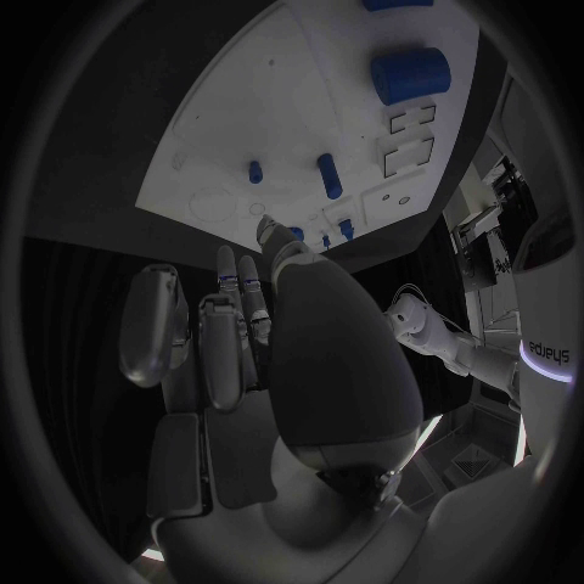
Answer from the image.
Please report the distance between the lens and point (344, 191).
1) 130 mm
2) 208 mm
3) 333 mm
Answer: 2
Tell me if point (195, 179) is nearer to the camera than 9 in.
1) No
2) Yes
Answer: 2
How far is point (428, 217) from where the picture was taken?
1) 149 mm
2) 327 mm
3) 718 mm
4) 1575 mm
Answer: 2
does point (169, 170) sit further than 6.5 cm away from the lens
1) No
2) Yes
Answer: 2
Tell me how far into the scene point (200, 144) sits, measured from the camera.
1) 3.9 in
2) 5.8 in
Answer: 1
